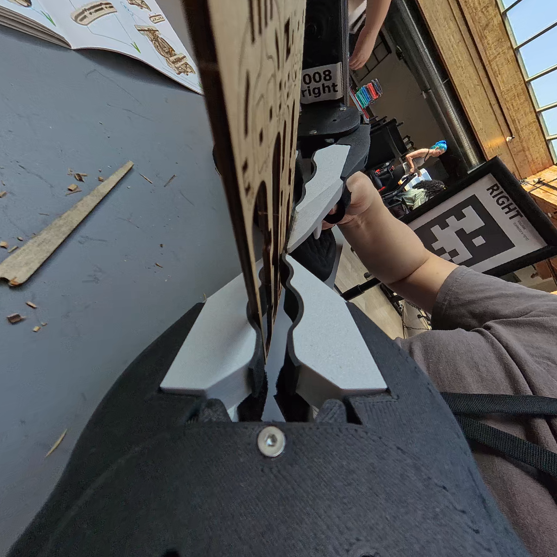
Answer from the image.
In this photo, of the grey-brown sleeve located at (482, 331) and the open instruction booklet located at (120, 32), the more distant one is the grey-brown sleeve.
The distance from the grey table located at (90, 150) to the grey-brown sleeve located at (482, 331) is 15 in.
From the camera's viewpoint, the farther of the bare forearm located at (388, 241) and the grey table located at (90, 150) is the bare forearm.
The segment joining the open instruction booklet located at (120, 32) and the bare forearm located at (388, 241) has a length of 14 in.
The surface at (159, 374) lies at roughly 3 in from the camera.
From where the picture was taken, the surface at (499, 214) is about 21 in away.
